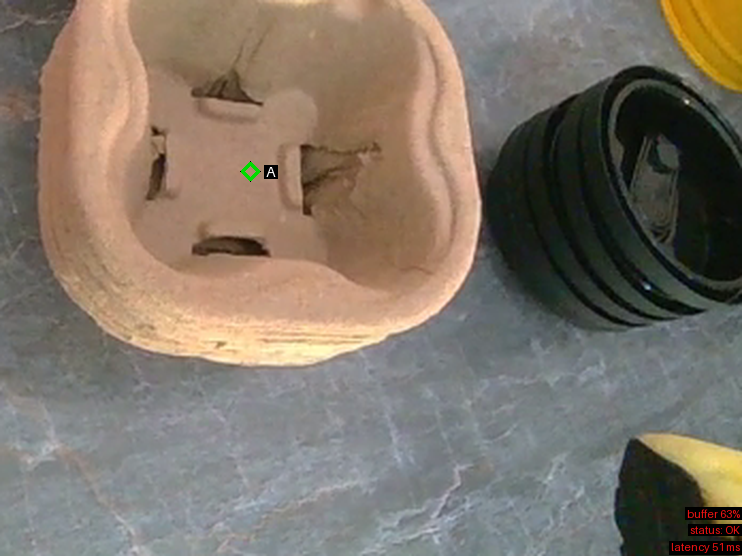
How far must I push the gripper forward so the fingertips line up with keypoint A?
Roughly 148 mm
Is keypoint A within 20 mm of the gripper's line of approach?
No
